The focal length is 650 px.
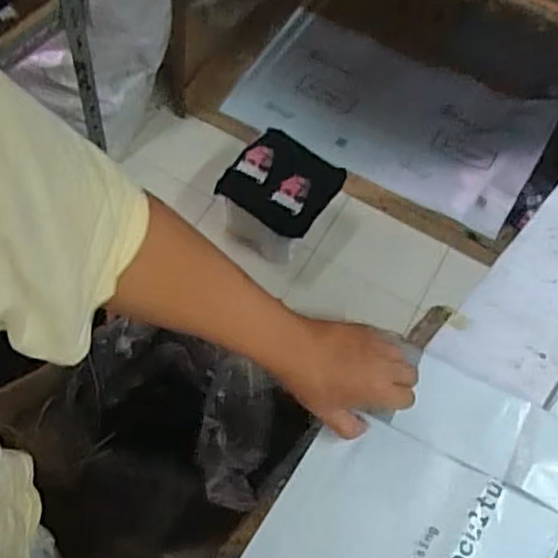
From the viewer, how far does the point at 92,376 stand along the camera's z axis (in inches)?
51.35

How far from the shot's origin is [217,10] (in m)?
1.882

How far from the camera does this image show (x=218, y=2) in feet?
6.154

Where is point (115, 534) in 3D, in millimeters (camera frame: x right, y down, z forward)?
(-324, 505, 1286)

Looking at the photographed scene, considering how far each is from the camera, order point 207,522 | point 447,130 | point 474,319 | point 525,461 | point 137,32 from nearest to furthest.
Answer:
point 525,461 → point 474,319 → point 207,522 → point 137,32 → point 447,130

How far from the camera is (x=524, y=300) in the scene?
2.403 feet

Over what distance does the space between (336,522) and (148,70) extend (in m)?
1.314

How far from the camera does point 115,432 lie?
1.296m

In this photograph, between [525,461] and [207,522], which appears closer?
[525,461]

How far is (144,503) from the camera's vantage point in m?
1.280

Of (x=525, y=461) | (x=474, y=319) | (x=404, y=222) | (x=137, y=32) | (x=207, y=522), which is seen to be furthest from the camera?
(x=404, y=222)

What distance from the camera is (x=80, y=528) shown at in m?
1.286

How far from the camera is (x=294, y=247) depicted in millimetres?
1588

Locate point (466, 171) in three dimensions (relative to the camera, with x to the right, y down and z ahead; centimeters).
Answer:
(55.5, -31.8, 192.0)

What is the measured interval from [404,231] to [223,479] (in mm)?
1179

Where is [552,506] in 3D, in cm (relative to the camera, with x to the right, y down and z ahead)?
(25.9, 21.5, 61.5)

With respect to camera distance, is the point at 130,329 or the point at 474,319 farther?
the point at 130,329

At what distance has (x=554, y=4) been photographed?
118.4cm

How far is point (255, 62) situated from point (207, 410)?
1.302m

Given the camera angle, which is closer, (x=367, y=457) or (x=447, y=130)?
(x=367, y=457)

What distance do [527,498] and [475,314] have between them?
0.195 m

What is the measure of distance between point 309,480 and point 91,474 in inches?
31.19

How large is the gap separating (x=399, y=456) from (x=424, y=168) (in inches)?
55.35
